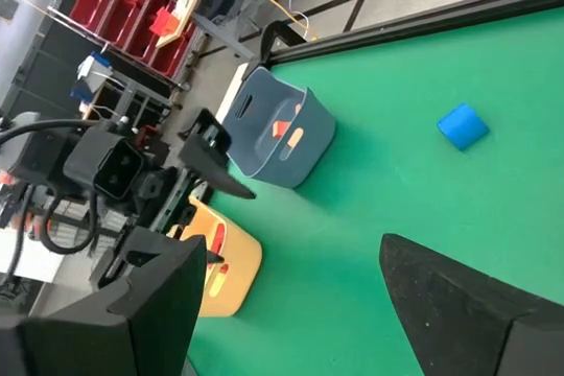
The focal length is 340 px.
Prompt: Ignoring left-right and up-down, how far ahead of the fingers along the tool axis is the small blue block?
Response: approximately 8.2 inches

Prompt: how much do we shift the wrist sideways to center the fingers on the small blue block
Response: right by 6.9 inches

